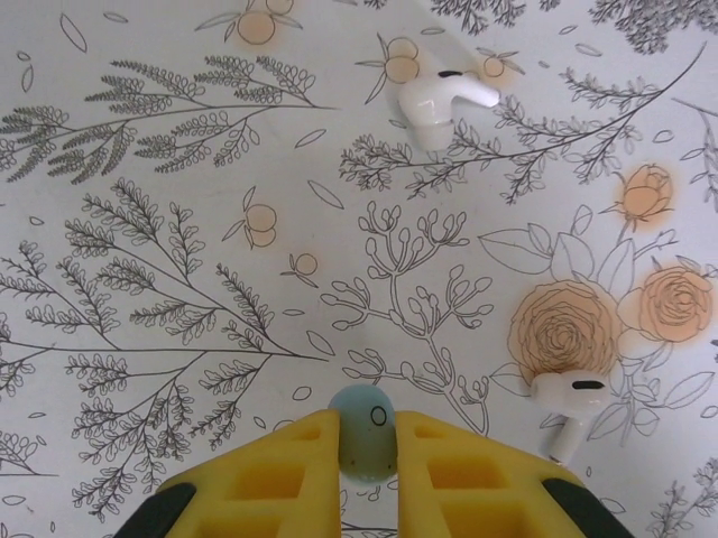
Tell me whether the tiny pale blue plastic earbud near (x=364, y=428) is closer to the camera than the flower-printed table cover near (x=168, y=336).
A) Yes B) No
A) Yes

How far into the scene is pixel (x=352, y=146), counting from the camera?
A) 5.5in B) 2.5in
A) 5.5in

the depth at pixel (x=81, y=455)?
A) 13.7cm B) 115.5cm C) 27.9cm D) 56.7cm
A) 13.7cm

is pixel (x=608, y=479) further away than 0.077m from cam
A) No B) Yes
B) Yes

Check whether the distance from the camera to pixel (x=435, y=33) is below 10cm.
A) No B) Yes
A) No

